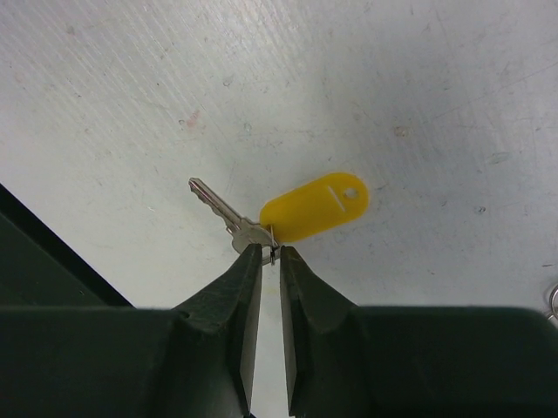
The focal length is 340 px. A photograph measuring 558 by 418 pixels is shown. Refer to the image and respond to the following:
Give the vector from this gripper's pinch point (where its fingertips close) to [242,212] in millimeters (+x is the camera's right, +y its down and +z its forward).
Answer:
(-12, -17, 4)

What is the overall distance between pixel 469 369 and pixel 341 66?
0.098 metres

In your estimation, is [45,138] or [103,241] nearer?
[45,138]

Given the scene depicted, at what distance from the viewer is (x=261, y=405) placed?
26.7 cm

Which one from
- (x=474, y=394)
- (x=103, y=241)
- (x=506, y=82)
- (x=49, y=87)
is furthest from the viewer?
(x=103, y=241)

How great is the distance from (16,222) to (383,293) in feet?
0.705

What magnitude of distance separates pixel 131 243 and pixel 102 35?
10.6 cm

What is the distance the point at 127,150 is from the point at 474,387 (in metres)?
0.151

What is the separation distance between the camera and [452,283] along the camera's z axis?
0.149m

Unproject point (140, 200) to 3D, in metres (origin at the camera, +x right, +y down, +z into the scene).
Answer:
(-0.066, -0.003, 0.165)

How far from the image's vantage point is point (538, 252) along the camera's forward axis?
130mm

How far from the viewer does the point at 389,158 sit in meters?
0.122

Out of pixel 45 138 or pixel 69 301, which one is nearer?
pixel 45 138

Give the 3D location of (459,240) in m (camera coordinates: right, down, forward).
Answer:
(0.072, 0.013, 0.135)

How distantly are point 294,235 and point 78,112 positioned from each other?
10.5cm

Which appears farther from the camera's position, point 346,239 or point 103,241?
point 103,241

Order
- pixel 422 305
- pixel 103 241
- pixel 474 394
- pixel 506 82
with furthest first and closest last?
pixel 103 241 > pixel 422 305 > pixel 506 82 > pixel 474 394

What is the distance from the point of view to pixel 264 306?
0.191 m

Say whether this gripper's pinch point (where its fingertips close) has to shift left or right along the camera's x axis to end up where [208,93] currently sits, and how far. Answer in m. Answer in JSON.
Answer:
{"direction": "left", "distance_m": 0.022}

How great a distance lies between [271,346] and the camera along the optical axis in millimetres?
213

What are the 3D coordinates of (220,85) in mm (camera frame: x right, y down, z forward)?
(-20, -43, 121)

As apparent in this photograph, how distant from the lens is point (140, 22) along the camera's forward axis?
115 millimetres

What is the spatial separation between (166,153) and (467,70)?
0.113 m

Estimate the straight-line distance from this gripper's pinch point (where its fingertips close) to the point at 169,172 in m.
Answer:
0.056

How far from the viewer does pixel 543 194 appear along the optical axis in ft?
0.381

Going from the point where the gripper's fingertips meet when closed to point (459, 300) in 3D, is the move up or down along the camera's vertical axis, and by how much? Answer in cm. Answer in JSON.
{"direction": "down", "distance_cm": 2.3}

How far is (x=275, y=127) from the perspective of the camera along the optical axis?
12.6 cm
